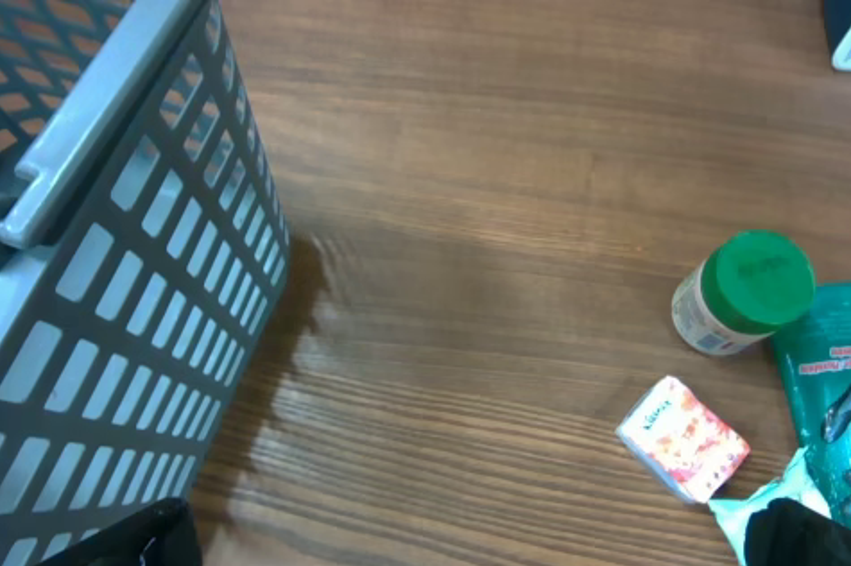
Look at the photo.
Distance from the claw tips to the bottle is estimated at 32.3 cm.
